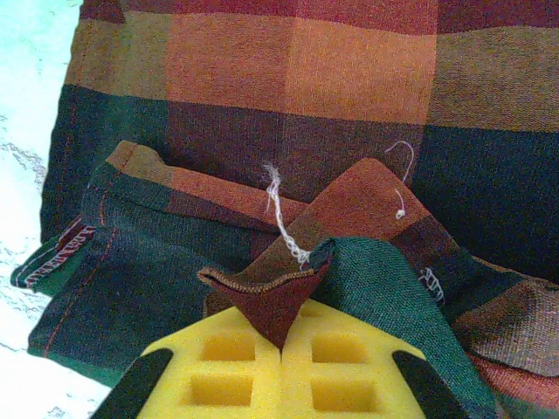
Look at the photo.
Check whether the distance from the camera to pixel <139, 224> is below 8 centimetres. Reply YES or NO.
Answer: NO
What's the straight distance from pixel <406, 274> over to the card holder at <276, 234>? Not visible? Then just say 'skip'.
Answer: skip
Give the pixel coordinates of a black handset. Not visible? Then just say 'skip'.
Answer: skip
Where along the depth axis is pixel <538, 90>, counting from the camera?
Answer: About 11.1 centimetres
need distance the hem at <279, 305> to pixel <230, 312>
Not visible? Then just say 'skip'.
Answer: About 1.5 centimetres
